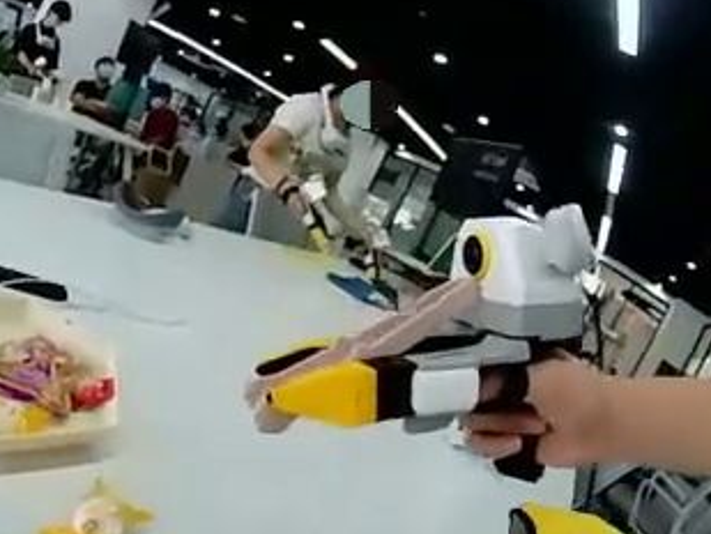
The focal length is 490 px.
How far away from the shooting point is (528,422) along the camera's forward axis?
25.6 cm

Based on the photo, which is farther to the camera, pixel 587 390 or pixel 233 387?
pixel 233 387

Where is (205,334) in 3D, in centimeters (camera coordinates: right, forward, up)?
(-24.1, 76.1, -11.1)

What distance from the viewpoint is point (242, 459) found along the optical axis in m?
0.454

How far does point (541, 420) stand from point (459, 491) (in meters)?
0.354

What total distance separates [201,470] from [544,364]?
319 mm

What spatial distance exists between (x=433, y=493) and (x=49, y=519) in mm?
419

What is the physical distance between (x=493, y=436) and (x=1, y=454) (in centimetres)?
36.5

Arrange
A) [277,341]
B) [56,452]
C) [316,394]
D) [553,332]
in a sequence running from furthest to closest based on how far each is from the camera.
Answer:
[277,341] > [56,452] > [553,332] > [316,394]

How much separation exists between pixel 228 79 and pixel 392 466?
18.834 feet

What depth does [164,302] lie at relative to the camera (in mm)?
844

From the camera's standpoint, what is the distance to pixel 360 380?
0.699ft

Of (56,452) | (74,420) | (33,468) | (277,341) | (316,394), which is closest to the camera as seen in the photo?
(316,394)

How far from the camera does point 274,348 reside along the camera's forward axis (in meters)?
0.822

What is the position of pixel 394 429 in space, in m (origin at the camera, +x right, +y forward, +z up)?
(0.064, 0.679, -0.230)

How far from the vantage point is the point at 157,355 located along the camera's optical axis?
61.1cm

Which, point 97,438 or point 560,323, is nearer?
point 560,323

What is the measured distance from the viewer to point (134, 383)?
0.510m

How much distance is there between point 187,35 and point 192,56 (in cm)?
27.2

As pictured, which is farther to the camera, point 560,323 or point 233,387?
point 233,387

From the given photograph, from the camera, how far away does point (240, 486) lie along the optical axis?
0.408 meters

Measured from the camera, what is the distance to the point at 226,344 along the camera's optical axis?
0.761 m

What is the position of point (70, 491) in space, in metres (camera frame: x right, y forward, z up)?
(-0.210, 0.298, -0.175)
